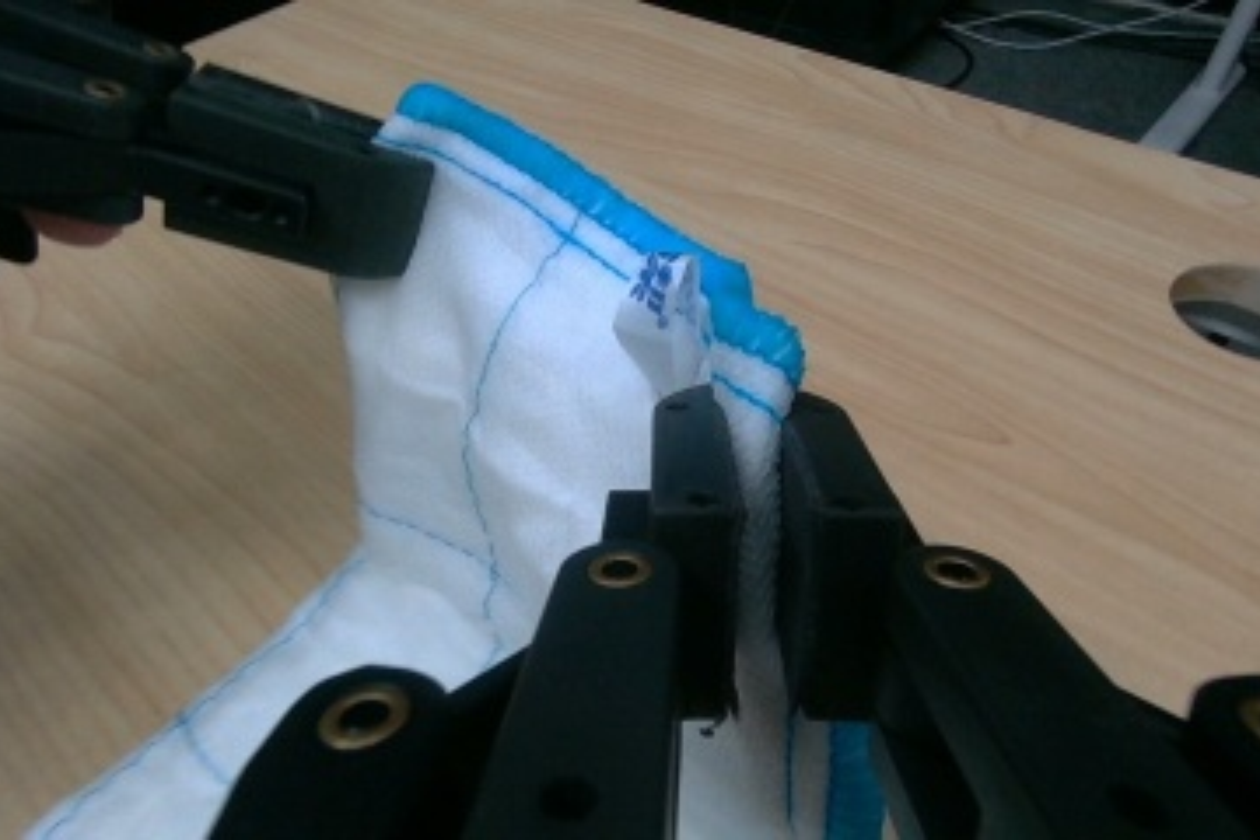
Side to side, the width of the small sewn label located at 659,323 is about 1.1 cm.
